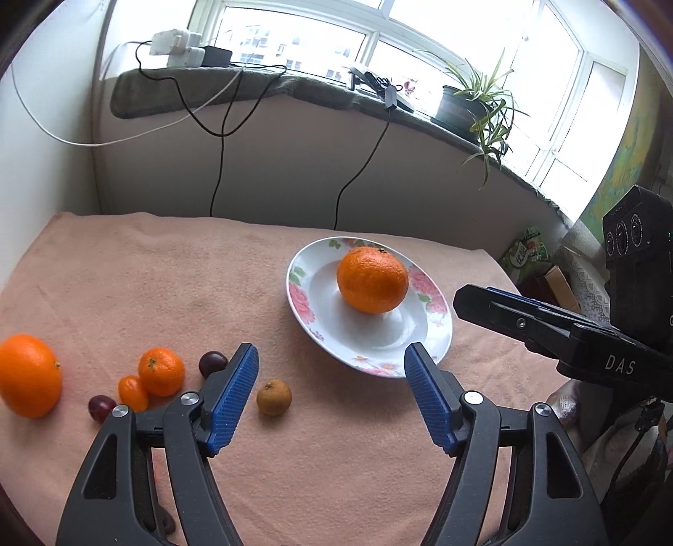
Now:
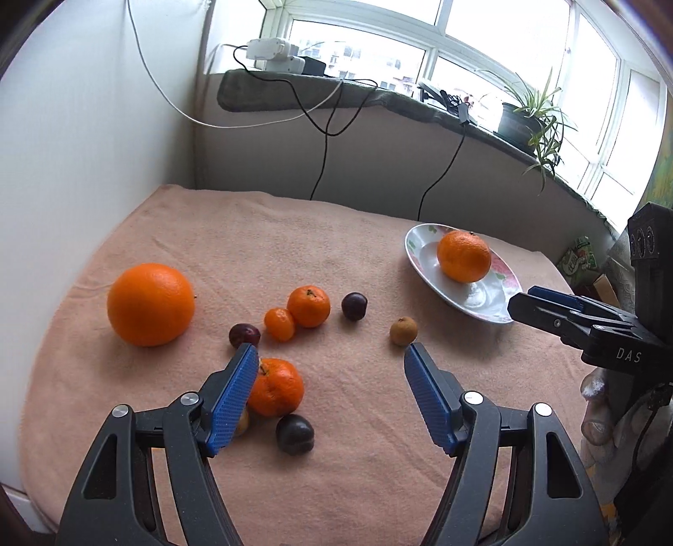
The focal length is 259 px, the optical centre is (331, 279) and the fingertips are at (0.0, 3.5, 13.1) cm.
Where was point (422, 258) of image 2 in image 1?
[313, 289]
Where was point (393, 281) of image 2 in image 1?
[273, 322]
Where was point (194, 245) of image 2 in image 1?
[69, 293]
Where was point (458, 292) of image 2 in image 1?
[364, 327]
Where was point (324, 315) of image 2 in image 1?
[176, 383]
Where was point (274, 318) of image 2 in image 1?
[123, 390]
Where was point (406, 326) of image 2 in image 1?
[272, 396]
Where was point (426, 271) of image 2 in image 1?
[317, 306]
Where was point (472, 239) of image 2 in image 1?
[380, 260]
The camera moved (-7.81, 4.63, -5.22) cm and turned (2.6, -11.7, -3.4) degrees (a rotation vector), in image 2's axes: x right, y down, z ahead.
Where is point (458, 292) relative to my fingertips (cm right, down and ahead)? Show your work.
In image 1: (364, 327)
Lens distortion: small
Corrected for the turn = (364, 327) rotated by (-2.6, 11.7, 3.4) degrees = (417, 346)
Parallax in y = 346 - 292 = 54 px
Pixels from centre = 346 - 279 = 67 px
Depth = (focal length * move down - pixels from centre * move ahead) / parallax = (259 * 4.63 - 67 * (-5.22)) / 54 = (1199.17 - (-349.74)) / 54 = 1548.91 / 54 = 28.7 cm
Right of the camera ~ 15.3 cm
Down from the camera ~ 1.5 cm
Offset = (right, down, depth) - fingertips = (15.3, 1.5, 28.7) - (0.0, 3.5, 13.1) = (15.3, -2.0, 15.6) cm
Between the fingers? no
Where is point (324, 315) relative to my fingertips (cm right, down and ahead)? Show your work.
In image 1: (176, 383)
Lens distortion: too large to triangulate
Depth ~ 21.8 cm
Right of the camera = (x - centre x) * depth / focal length = (324 - 331) * 21.8 / 259 = -0.6 cm
Down from the camera = (y - centre y) * depth / focal length = (315 - 279) * 21.8 / 259 = 3.0 cm
Offset = (right, down, depth) - fingertips = (-0.6, 3.0, 21.8) - (0.0, 3.5, 13.1) = (-0.6, -0.5, 8.7) cm
Between the fingers? no
